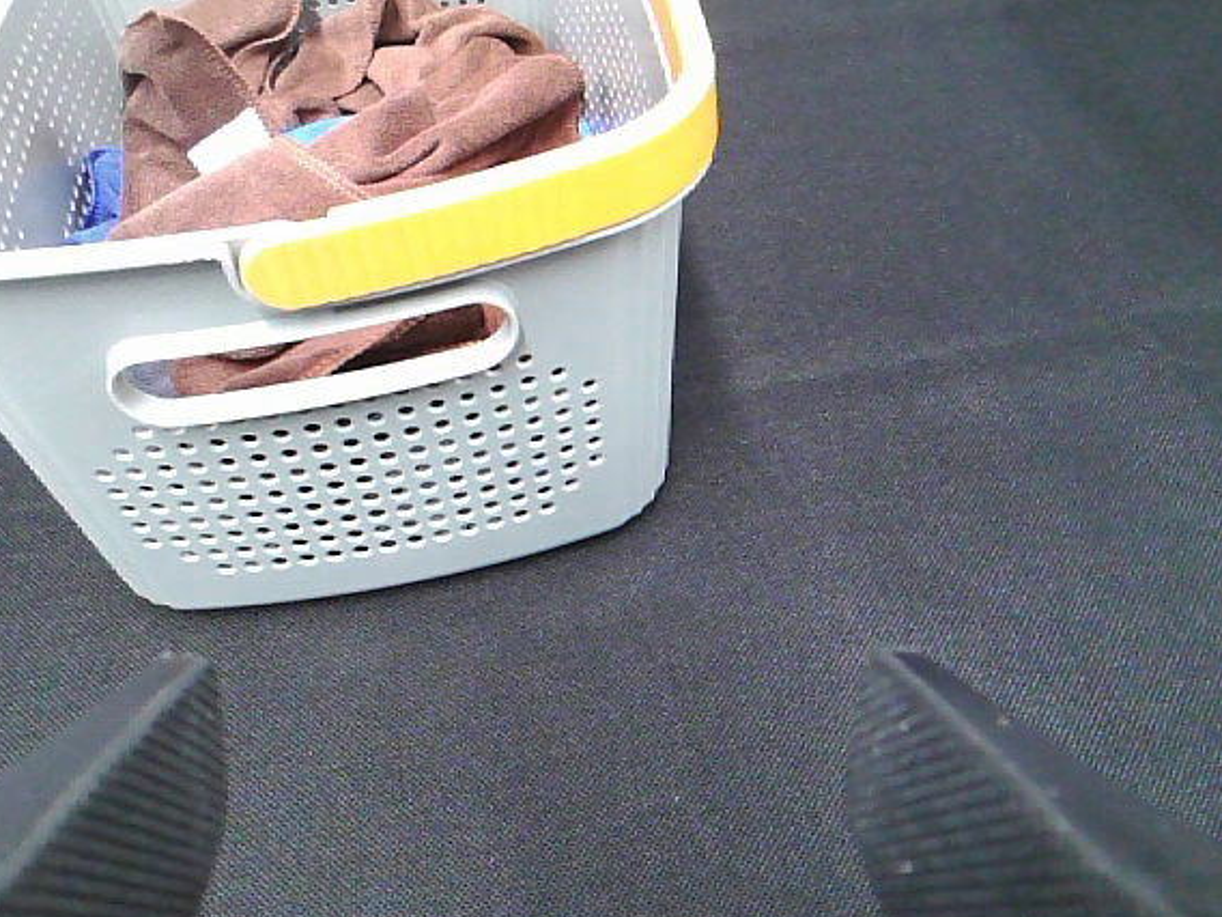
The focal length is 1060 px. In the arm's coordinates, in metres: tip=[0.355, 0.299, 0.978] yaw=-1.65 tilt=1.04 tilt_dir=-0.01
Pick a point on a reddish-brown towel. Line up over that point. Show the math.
Reddish-brown towel: pixel (390, 100)
Spot straight below the gripper: below the image
Gap right in the image ≈ -0.075 m
Gap up in the image ≈ 0.346 m
Image right, in the arm's axes = (cos(yaw), sin(yaw)) = (cos(-1.65), sin(-1.65)) = (-0.079, -0.997)
Image up, in the arm's axes = (-sin(yaw), cos(yaw)) = (0.997, -0.079)
Move = gap right * image right + gap up * image up = -0.075 * (-0.079, -0.997) + 0.346 * (0.997, -0.079) = (0.351, 0.047) m
New position = tip + move = (0.355, 0.299) + (0.351, 0.047) = (0.706, 0.346) m
Distance to move = sqrt(0.351^2 + 0.047^2) = 0.354 m
Lined up before the move (within 0.02 m)? 0.354 >= 0.02, so no
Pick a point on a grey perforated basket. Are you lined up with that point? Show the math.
Grey perforated basket: pixel (390, 468)
Spot straight below the gripper: below the image
Gap right in the image ≈ -0.067 m
Gap up in the image ≈ 0.174 m
Image right, in the arm's axes = (cos(yaw), sin(yaw)) = (cos(-1.65), sin(-1.65)) = (-0.079, -0.997)
Image up, in the arm's axes = (-sin(yaw), cos(yaw)) = (0.997, -0.079)
Move = gap right * image right + gap up * image up = -0.067 * (-0.079, -0.997) + 0.174 * (0.997, -0.079) = (0.179, 0.053) m
New position = tip + move = (0.355, 0.299) + (0.179, 0.053) = (0.534, 0.352) m
Distance to move = sqrt(0.179^2 + 0.053^2) = 0.187 m
Lined up (within 0.02 m)? 0.187 >= 0.02, so no
